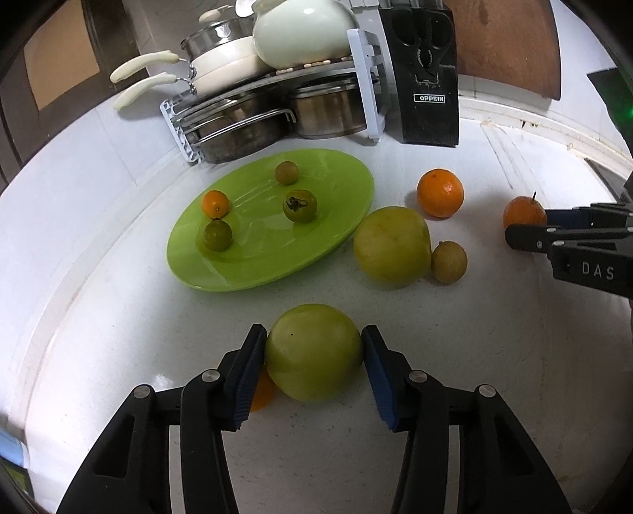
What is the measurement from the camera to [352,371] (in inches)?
3.86

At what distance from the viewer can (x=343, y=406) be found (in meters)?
0.11

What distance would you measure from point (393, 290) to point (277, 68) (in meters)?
0.34

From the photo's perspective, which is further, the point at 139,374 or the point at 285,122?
the point at 285,122

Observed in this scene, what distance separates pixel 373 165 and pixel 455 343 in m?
0.22

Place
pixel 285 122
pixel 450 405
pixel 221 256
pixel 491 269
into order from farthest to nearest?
pixel 285 122, pixel 221 256, pixel 491 269, pixel 450 405

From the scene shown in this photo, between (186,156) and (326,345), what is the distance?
511 mm

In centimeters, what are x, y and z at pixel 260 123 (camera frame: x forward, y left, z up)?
(35.8, 9.3, 24.8)

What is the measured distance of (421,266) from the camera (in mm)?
129

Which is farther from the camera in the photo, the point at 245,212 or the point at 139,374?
the point at 245,212

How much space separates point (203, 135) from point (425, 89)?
36.4 cm

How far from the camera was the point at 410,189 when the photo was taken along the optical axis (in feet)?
0.72

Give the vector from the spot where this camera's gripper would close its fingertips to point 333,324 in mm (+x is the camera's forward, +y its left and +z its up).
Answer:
(-29, -8, 11)

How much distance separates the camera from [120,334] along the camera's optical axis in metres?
0.19

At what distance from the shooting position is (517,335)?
0.11 metres

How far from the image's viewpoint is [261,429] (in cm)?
11.3

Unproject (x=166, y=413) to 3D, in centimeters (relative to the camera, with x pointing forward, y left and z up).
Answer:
(5.8, 4.8, -4.7)

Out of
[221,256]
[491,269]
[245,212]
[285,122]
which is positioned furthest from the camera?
[285,122]

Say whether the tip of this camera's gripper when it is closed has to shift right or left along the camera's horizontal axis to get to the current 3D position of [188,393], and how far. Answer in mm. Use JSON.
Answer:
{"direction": "left", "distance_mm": 39}

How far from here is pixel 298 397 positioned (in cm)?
9.9

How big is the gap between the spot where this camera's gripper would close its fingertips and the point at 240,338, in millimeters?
59

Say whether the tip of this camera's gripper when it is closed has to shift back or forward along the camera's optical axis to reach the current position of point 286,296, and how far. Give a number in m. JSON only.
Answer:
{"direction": "forward", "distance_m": 0.041}

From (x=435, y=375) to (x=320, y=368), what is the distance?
0.225 ft

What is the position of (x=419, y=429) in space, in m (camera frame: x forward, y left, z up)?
(0.049, -0.028, -0.042)

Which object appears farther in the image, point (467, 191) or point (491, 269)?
point (467, 191)

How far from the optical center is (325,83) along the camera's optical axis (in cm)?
28.4

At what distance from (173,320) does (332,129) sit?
13.60 inches
